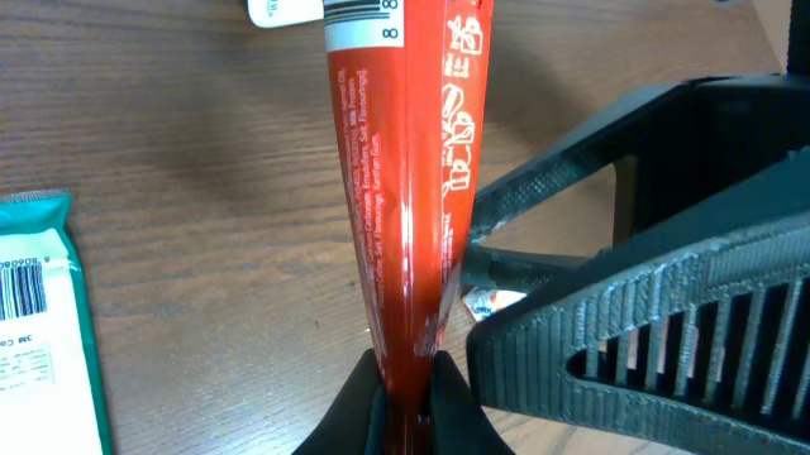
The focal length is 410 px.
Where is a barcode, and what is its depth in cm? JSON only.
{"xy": [23, 302], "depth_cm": 21.4}
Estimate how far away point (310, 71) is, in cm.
33.0
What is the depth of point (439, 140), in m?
0.069
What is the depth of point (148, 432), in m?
0.237
